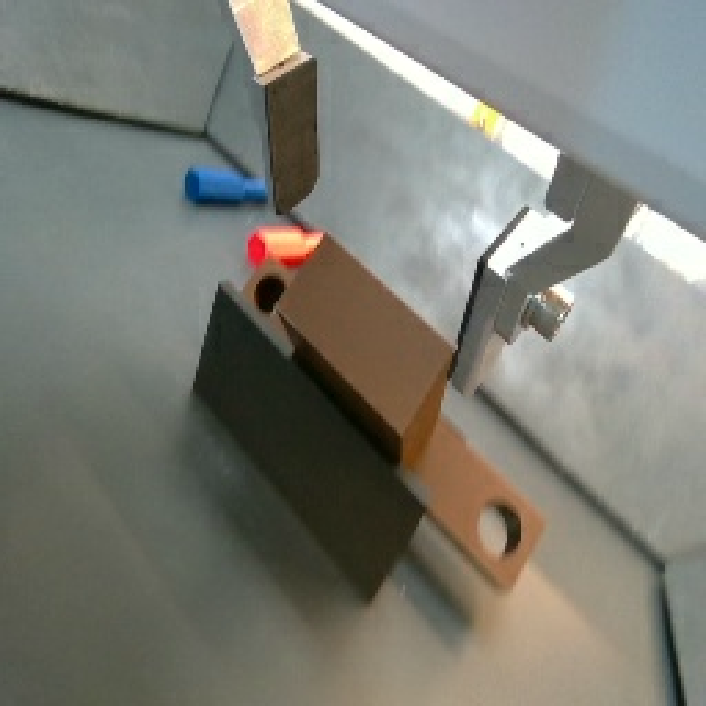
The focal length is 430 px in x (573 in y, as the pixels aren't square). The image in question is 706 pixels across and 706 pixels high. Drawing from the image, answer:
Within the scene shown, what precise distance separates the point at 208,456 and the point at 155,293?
4.14 inches

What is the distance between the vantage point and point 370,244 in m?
0.437

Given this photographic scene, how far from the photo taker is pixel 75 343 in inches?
8.17

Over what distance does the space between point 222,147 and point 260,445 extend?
374 millimetres

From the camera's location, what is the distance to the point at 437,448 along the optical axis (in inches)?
8.17

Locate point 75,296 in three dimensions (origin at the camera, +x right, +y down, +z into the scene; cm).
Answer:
(-14.4, -2.4, 22.9)

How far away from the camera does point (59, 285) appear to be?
0.229 meters

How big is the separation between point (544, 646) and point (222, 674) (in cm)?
16.5

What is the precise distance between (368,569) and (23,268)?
0.210 metres

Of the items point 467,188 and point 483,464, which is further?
point 467,188

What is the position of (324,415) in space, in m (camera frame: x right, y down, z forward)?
(-0.009, 0.019, 0.183)

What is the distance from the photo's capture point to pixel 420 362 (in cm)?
14.8

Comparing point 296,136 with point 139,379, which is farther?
point 139,379

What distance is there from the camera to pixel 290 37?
0.464 feet

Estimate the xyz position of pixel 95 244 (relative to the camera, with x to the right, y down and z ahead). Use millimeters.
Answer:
(-157, -53, 269)

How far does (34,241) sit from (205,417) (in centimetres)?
13.3

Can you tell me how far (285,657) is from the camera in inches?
6.09

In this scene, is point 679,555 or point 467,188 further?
point 467,188

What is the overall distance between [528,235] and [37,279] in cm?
23.8

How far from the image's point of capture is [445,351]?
148 mm

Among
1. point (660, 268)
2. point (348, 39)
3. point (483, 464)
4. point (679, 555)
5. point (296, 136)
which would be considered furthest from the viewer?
point (348, 39)

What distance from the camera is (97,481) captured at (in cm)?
16.6

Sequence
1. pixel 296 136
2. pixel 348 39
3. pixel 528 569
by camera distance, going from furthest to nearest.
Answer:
pixel 348 39, pixel 528 569, pixel 296 136
